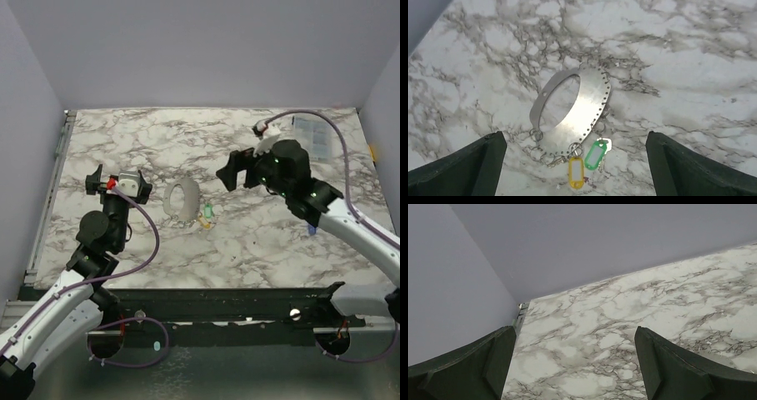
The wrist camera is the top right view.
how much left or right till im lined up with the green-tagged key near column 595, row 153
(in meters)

0.024 meters to the right

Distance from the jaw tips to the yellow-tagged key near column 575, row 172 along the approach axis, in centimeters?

9.5 centimeters

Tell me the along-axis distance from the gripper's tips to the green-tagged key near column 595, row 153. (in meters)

0.119 meters

